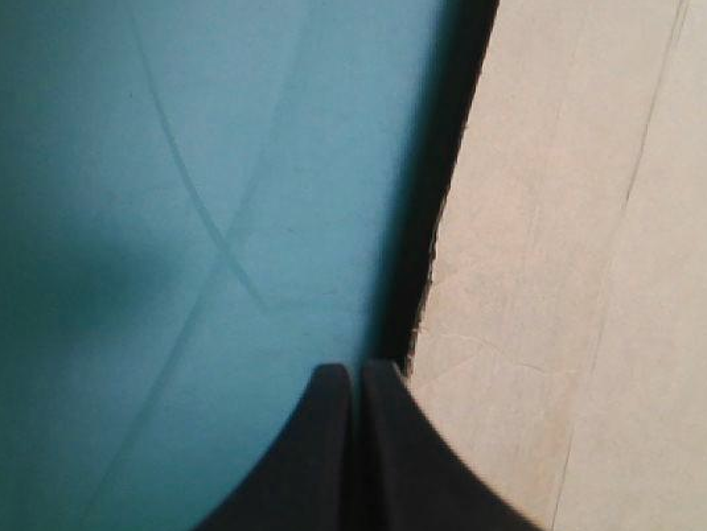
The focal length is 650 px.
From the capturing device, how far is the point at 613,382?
29.9cm

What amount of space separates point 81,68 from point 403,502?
0.16 meters

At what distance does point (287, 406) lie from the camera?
0.23 metres

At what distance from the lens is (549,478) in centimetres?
28.8

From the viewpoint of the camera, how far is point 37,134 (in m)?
0.18

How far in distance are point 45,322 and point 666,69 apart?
0.887 feet

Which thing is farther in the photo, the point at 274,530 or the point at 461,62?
the point at 461,62

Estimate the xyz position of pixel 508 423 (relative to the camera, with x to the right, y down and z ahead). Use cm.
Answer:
(6.4, 6.5, 27.3)

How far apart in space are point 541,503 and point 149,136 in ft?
0.72

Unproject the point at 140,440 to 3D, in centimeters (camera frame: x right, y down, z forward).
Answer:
(-6.6, 5.4, 20.5)

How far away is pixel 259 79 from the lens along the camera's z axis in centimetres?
20.8

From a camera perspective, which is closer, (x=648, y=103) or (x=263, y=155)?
(x=263, y=155)

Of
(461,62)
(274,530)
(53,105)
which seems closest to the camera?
(274,530)

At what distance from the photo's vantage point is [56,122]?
0.601 feet

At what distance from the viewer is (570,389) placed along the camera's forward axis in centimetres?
28.7

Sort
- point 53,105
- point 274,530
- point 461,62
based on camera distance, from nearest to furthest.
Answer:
point 274,530, point 53,105, point 461,62

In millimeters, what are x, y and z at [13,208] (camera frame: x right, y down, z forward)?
(-94, -16, 181)

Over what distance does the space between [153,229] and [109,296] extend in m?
0.02

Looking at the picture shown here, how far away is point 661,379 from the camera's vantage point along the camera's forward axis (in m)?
0.31

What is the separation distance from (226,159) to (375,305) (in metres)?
0.07

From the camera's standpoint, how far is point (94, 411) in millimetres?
198

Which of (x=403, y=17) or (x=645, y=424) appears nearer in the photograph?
(x=403, y=17)

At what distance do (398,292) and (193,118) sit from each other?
95 millimetres
